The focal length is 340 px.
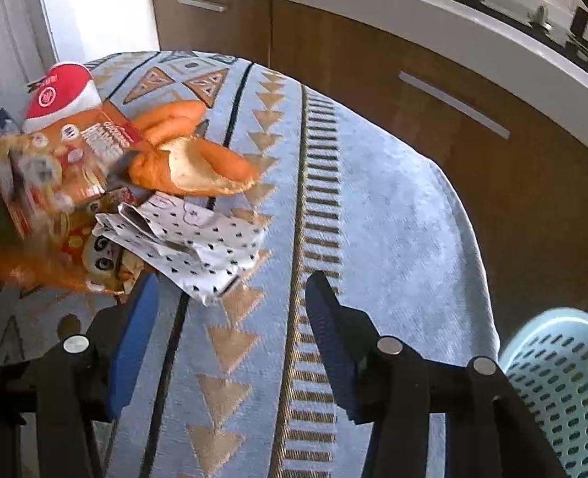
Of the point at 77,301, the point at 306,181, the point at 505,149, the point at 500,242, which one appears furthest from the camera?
the point at 500,242

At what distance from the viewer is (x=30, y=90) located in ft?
0.94

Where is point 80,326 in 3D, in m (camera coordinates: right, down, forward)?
(-0.119, 0.055, 0.163)

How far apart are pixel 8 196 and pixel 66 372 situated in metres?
0.16

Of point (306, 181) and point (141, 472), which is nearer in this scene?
point (141, 472)

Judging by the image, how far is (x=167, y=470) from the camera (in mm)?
128

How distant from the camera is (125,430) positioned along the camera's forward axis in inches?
5.37

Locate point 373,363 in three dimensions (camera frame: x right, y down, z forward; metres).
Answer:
(0.020, 0.030, 0.078)

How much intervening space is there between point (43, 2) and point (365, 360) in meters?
0.78

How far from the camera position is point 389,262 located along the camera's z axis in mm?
214

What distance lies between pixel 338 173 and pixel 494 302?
35.9 centimetres

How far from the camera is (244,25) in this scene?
18.66 inches

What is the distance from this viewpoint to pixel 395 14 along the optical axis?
0.30 meters

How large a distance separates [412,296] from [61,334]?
0.21m

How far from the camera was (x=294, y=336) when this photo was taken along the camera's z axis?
180 millimetres

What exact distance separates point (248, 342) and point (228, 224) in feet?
0.24

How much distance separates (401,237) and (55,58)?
75.0cm

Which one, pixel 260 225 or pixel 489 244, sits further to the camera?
pixel 489 244

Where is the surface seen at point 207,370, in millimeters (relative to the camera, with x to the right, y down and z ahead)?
(-41, 68, 161)

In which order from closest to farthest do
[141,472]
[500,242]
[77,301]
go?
[141,472] < [77,301] < [500,242]

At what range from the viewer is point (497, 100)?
0.943 ft

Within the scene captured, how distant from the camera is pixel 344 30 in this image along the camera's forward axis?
363 millimetres

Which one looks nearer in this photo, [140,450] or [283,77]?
[140,450]
